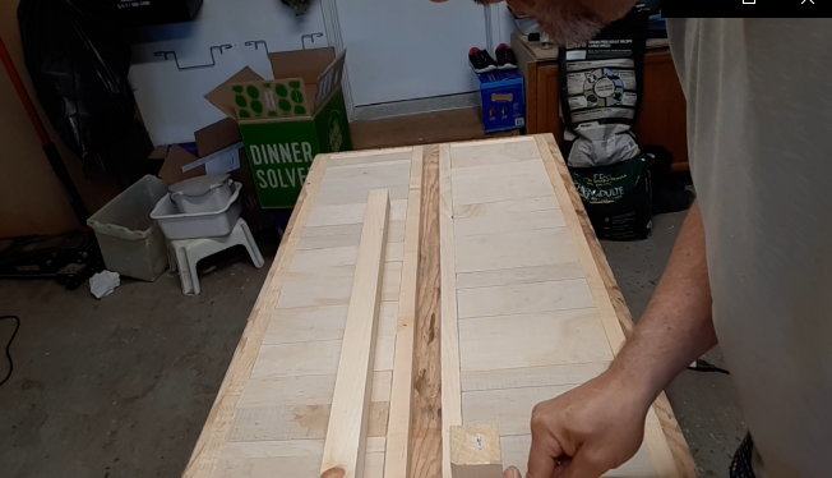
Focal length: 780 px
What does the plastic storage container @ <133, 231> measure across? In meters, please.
My estimate is 0.29 metres.
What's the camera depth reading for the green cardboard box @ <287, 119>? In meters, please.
Looks like 2.10 metres.
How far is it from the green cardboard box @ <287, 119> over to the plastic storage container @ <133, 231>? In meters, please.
Roughly 0.57 metres.
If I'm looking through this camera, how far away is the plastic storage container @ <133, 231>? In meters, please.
The plastic storage container @ <133, 231> sits about 2.22 metres away.
